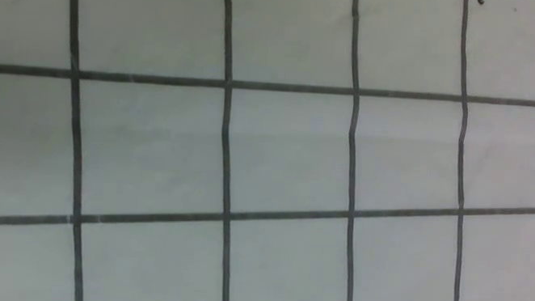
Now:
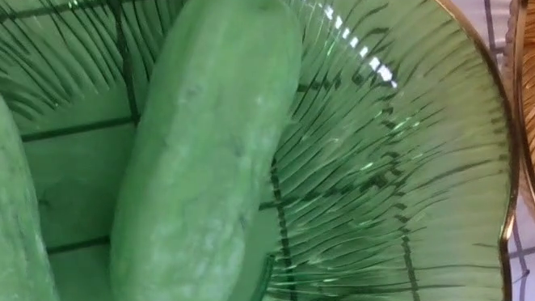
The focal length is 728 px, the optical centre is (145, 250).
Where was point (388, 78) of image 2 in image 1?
out of view
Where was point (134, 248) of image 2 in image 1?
out of view
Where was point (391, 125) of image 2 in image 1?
out of view
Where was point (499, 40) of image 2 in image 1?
out of view
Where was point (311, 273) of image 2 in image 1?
out of view
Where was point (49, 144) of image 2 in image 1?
out of view
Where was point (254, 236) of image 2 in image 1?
out of view
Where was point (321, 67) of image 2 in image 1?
out of view
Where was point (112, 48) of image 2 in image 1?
out of view
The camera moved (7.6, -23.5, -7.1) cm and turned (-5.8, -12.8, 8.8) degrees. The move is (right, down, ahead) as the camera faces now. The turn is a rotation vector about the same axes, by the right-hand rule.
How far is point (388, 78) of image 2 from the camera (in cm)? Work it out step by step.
Same point in image 1: out of view, so can't triangulate
Estimated depth ≈ 25.4 cm
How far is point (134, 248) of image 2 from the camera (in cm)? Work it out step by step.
Same point in image 1: out of view, so can't triangulate
Estimated depth ≈ 22.2 cm
